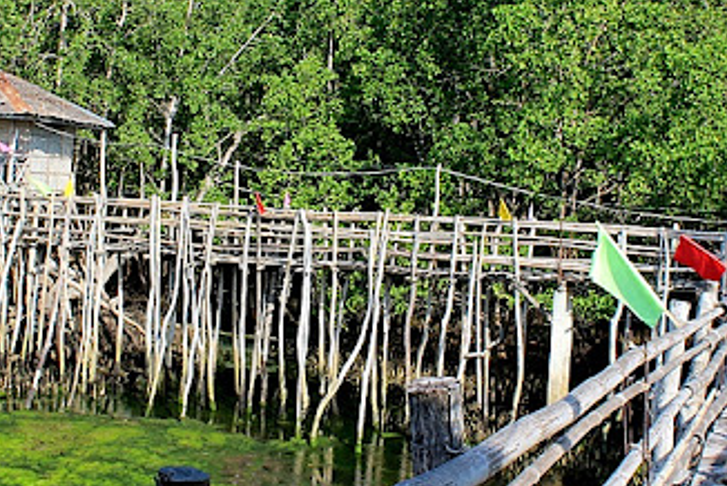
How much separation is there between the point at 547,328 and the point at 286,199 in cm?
535

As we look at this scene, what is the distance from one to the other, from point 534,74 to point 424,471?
16535mm

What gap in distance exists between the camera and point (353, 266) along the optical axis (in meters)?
16.1

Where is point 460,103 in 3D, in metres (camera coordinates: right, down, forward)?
(1.87, -2.69, 21.21)

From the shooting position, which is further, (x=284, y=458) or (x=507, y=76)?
(x=507, y=76)

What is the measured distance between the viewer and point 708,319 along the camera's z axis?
6823 mm

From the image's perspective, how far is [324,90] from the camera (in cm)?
2381

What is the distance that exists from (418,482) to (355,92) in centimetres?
2080

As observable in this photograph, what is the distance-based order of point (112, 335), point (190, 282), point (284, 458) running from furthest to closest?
point (112, 335)
point (190, 282)
point (284, 458)

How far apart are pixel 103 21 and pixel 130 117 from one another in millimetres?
2939

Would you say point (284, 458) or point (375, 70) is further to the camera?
point (375, 70)

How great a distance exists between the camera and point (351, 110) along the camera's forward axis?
76.5 ft

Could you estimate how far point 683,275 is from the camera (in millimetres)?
15896

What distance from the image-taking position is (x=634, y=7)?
1904 cm

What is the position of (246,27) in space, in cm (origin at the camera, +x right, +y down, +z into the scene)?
(-281, -516, 2612)

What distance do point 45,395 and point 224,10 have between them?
493 inches

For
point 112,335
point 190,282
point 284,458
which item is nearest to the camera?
point 284,458

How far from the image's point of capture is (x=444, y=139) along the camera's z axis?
65.4ft

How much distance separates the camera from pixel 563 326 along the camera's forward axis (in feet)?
50.0

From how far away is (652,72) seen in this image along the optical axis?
18.4 m

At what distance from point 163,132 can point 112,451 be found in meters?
13.9

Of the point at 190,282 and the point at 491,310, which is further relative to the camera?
the point at 491,310

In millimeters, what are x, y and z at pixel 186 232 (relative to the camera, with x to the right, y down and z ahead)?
(-2749, -157, 16937)
